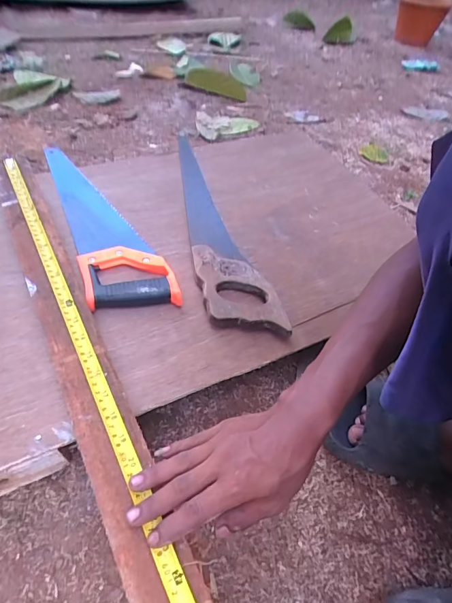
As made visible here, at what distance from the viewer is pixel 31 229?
53.1 cm

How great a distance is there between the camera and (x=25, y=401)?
1.413 feet

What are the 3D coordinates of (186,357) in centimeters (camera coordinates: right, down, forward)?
(-4.9, 7.0, 48.4)

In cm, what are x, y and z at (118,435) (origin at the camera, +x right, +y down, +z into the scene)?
(-10.5, 13.1, 38.1)

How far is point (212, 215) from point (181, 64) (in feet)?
3.139

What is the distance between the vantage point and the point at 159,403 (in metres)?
0.445

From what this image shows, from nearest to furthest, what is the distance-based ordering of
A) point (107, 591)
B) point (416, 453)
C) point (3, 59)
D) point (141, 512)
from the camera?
point (141, 512) < point (107, 591) < point (416, 453) < point (3, 59)

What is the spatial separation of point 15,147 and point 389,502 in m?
1.030

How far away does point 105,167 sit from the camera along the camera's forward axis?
74.0 cm

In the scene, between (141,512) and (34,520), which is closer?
(141,512)

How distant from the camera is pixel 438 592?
0.379 m

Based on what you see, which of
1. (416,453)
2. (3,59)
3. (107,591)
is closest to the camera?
(107,591)

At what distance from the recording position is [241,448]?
35.8 centimetres

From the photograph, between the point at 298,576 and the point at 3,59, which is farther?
the point at 3,59

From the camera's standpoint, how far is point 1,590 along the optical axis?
0.383 meters

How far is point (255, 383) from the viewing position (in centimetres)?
54.9

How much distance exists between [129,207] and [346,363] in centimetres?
44.1

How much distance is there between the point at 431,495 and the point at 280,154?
0.655 meters

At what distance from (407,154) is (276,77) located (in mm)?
606

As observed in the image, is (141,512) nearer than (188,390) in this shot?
Yes

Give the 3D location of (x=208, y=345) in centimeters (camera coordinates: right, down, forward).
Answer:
(-2.2, 5.6, 49.8)

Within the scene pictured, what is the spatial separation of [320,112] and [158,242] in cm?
87.0

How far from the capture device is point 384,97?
1.345 meters
